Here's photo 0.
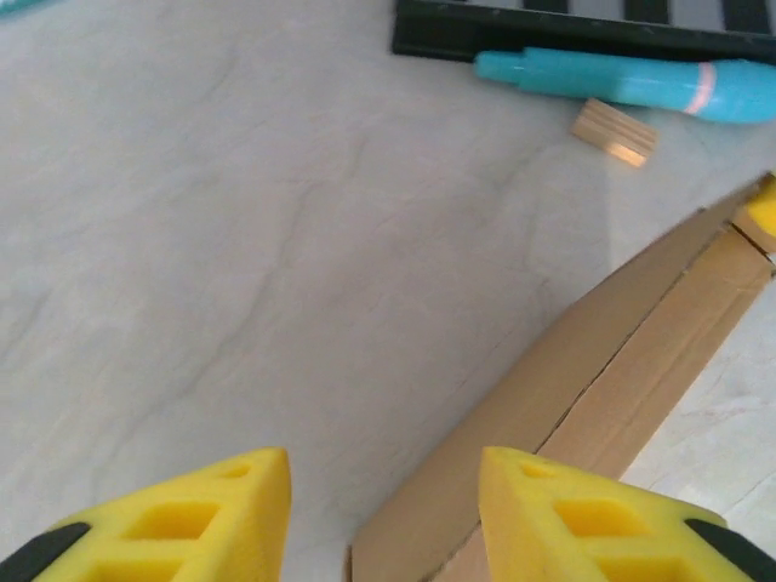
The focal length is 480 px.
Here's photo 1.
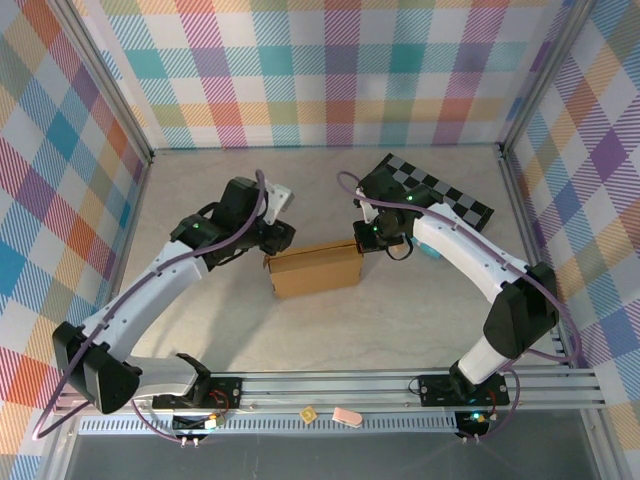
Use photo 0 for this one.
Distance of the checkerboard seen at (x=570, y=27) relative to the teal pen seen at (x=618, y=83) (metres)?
0.057 m.
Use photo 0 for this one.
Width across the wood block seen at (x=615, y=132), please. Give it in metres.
0.032 m.
